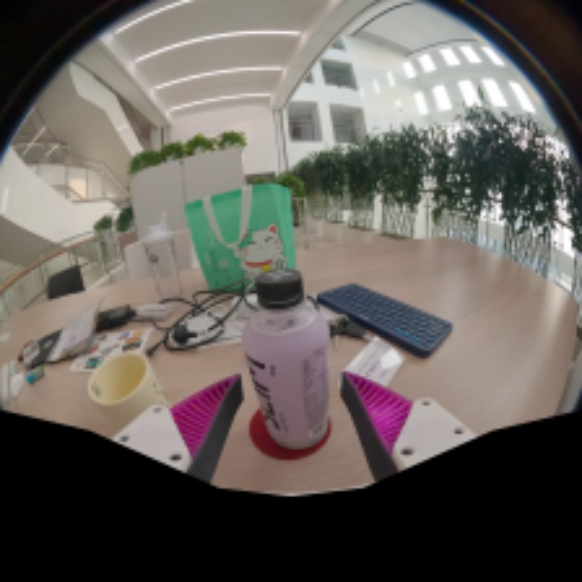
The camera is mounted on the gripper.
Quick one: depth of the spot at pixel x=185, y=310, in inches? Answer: Approximately 20.0 inches
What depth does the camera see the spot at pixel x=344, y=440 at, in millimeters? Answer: Approximately 188 millimeters
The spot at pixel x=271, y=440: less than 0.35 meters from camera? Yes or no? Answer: Yes
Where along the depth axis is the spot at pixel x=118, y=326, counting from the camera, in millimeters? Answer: Approximately 444 millimeters
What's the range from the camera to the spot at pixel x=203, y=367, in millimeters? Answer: Approximately 314 millimeters
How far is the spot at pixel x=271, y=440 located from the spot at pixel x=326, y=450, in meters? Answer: Approximately 0.057 meters
